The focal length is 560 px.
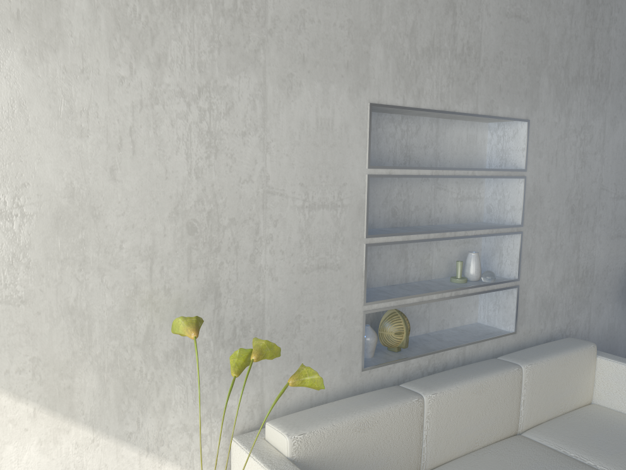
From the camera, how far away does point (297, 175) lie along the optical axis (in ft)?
6.05

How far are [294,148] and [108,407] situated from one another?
0.95 metres

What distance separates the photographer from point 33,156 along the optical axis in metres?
1.40

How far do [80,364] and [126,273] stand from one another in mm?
267

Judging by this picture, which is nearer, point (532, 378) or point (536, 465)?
point (536, 465)

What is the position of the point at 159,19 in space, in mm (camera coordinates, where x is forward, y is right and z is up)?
(1534, -420, 591)

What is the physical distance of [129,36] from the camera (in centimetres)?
149

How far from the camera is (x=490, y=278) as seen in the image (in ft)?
8.27

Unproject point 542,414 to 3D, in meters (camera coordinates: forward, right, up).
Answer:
(2.39, 0.98, -0.77)

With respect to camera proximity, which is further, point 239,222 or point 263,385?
point 263,385

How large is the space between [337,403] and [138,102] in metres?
1.14

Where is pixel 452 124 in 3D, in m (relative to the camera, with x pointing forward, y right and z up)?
(2.54, 0.63, 0.50)

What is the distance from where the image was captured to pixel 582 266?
2.89 meters

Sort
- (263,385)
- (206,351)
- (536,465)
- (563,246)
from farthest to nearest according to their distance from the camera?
(563,246) > (536,465) > (263,385) > (206,351)

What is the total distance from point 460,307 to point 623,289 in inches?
44.8

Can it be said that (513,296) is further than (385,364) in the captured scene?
Yes

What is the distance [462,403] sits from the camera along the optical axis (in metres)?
2.08

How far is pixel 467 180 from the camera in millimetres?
2635

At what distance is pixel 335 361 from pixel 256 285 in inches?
17.7

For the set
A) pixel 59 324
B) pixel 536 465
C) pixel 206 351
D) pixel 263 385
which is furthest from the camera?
pixel 536 465

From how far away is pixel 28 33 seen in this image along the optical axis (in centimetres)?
136

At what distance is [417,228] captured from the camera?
94.0 inches

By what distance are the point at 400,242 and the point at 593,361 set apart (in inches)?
47.4
